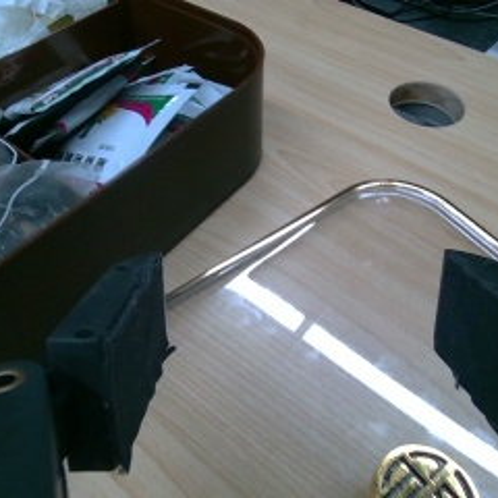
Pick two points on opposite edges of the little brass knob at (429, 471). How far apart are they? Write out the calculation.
True size ≈ 2.8 cm
Opposite edges: (376, 471), (463, 471)
Size in pixels = 463 − 376 = 87 px
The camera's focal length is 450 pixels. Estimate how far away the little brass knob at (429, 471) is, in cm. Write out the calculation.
Distance from the camera = focal length × true size ÷ size in pixels = 450 × 2.8 ÷ 87 = 14.5 cm
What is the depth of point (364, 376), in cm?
19.1
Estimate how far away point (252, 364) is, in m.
0.19
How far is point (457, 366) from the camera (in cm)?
8.9
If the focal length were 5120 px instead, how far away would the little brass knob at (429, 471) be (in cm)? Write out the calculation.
Distance from the camera = focal length × true size ÷ size in pixels = 5120 × 2.8 ÷ 87 = 164.8 cm
